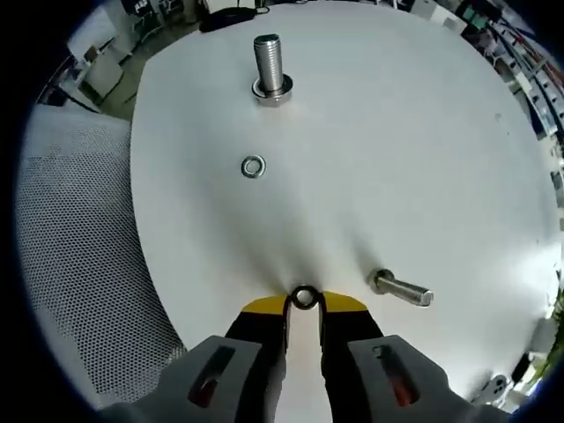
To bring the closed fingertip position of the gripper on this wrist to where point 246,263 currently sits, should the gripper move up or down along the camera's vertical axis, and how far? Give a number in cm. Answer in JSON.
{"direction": "up", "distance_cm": 1.9}

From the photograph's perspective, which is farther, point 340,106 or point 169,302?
point 340,106

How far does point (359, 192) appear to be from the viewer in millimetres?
133

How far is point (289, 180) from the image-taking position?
0.14 meters

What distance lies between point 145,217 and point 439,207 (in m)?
0.27

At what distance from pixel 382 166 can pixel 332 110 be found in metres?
0.07

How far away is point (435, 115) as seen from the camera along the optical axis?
0.493 ft

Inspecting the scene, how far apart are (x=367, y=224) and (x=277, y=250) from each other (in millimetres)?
67

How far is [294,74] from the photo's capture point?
15.6 cm

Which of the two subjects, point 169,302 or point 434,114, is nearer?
point 169,302

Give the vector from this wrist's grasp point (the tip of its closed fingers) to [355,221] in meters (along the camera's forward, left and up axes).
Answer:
(0.002, -0.031, 0.048)

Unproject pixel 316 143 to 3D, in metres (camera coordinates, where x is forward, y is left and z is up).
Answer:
(0.141, -0.016, 0.054)

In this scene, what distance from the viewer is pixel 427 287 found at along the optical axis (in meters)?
0.12

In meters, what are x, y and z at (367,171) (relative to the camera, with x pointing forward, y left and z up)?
(0.136, -0.056, 0.032)

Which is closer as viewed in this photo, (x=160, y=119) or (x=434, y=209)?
(x=434, y=209)

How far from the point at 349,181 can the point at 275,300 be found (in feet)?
0.32

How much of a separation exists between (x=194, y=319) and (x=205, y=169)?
0.12 meters

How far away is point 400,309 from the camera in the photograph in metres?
0.12

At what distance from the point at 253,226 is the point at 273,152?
0.06 metres

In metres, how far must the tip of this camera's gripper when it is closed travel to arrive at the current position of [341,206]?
0.06

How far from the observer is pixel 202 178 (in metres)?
0.14

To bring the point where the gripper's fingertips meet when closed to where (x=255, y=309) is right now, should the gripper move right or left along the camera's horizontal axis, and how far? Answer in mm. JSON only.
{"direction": "left", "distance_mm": 33}

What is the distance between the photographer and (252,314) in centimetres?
8.2

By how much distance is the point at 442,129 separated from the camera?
0.481ft

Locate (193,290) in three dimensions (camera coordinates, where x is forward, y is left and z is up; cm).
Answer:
(12.1, 8.0, -6.2)
